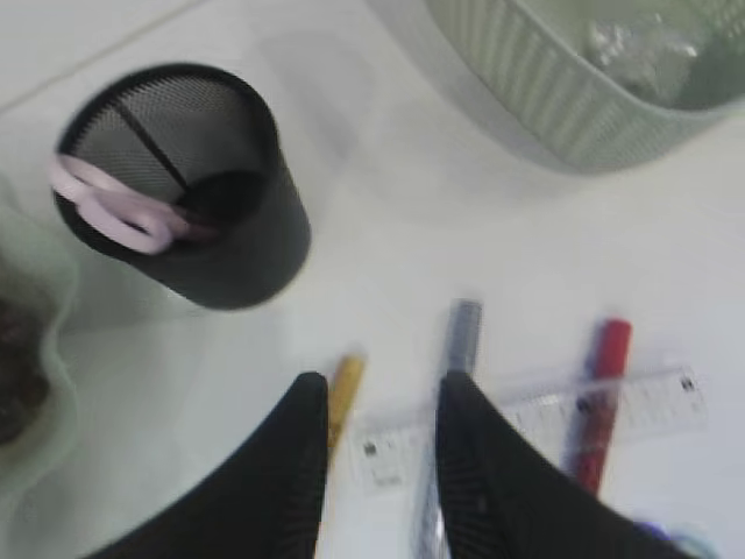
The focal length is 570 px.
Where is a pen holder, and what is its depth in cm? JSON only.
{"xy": [184, 133], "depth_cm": 25.4}
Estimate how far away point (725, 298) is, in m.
0.29
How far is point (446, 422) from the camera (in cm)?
10.6
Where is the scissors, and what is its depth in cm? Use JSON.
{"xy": [135, 220], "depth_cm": 20.1}
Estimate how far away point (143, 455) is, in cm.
27.8
